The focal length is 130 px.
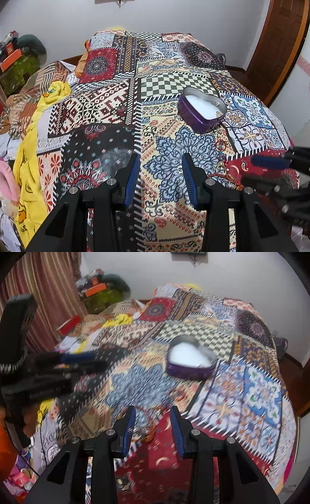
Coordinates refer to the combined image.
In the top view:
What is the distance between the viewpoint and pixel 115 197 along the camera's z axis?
66 mm

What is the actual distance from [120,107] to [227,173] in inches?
9.36

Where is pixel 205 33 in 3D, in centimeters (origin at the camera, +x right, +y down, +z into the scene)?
(61.7, -116.4, 126.3)

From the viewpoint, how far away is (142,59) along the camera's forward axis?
53.4cm

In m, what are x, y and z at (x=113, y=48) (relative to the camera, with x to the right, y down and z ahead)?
(-0.205, -0.372, 0.528)

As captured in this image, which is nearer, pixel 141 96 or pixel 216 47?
pixel 141 96

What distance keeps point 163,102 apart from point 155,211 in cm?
21.1

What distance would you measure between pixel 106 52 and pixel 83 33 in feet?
3.206

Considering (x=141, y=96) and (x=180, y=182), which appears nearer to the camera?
(x=180, y=182)

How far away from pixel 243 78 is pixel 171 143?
2.180 m

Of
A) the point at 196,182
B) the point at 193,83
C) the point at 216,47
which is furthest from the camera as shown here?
the point at 216,47

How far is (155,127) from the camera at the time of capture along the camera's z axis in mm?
227

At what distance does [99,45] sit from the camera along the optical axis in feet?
1.691

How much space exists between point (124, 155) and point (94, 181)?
5.9 centimetres

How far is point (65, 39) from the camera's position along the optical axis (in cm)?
95.3

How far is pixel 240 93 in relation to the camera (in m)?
0.341

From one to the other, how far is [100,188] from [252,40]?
2.432 metres

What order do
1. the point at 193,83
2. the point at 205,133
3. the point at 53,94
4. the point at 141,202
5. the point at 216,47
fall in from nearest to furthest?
the point at 141,202 → the point at 205,133 → the point at 193,83 → the point at 53,94 → the point at 216,47

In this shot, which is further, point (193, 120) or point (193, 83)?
point (193, 83)

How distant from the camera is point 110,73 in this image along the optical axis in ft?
1.630

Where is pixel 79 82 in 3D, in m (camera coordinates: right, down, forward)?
(-0.320, -0.179, 0.463)

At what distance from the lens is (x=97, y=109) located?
25.0 centimetres

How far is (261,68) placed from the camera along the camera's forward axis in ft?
4.323
